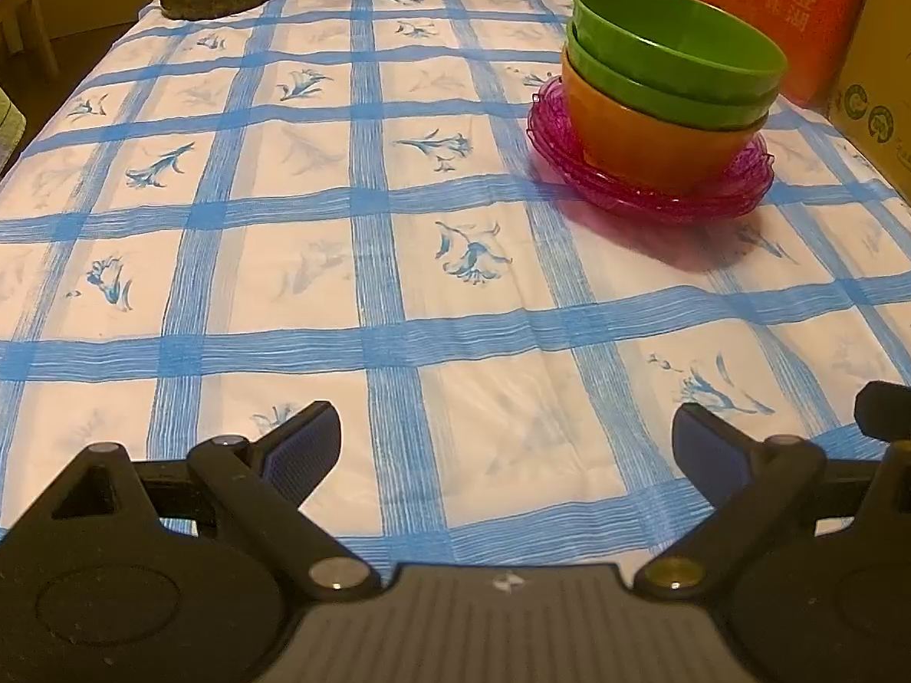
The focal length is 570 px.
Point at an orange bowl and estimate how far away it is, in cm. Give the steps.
Position in the image: (652, 152)
Edges: (566, 107), (730, 161)
Size in pixels = sqrt((730 - 566)^2 + (161 - 107)^2) = 173 px
Real size: about 11.2 cm
Depth = focal length * real size / size in pixels = 570 * 11.2 / 173 = 36.9 cm
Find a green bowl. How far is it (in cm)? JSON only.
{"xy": [703, 38], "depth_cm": 39.0}
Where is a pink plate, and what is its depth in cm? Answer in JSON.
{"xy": [745, 180], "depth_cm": 36.9}
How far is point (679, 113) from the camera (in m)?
0.311
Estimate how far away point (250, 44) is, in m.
0.522
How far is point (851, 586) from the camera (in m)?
0.051
